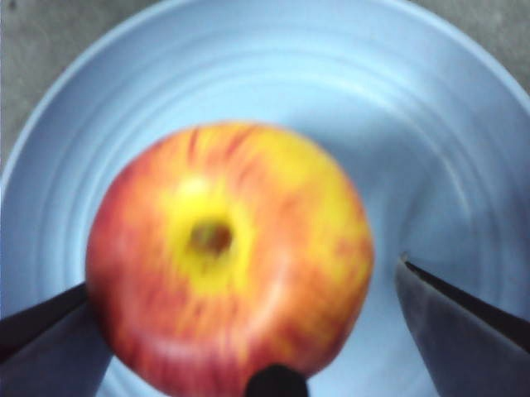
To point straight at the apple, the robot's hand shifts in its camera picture up.
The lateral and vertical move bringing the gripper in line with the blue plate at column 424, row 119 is 57 mm right and 49 mm up.
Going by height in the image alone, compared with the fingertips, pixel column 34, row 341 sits lower.
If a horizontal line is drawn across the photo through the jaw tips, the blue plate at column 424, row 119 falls above it.
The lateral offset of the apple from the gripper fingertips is 8 mm left.
